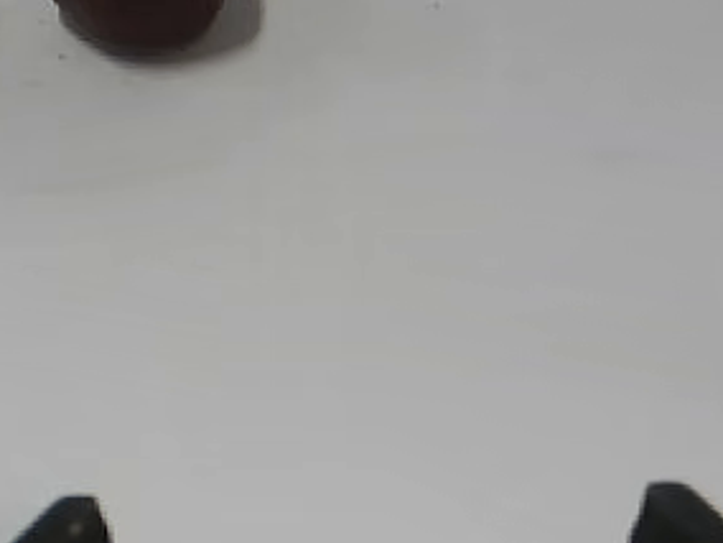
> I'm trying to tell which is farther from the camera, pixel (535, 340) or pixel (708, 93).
pixel (708, 93)
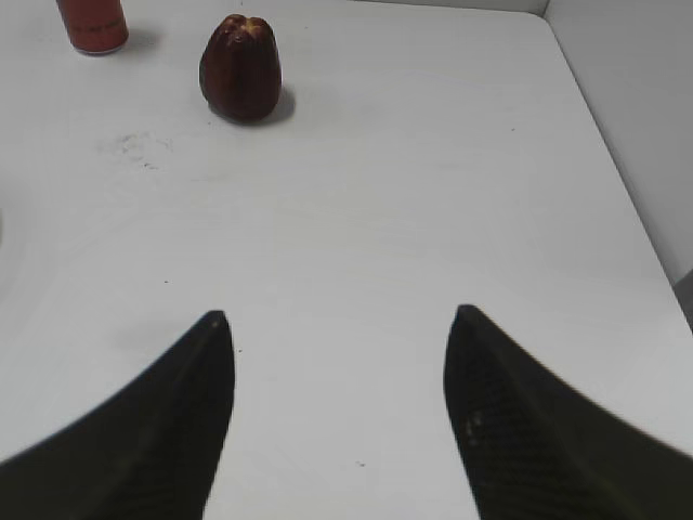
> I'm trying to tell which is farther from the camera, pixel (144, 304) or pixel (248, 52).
pixel (248, 52)
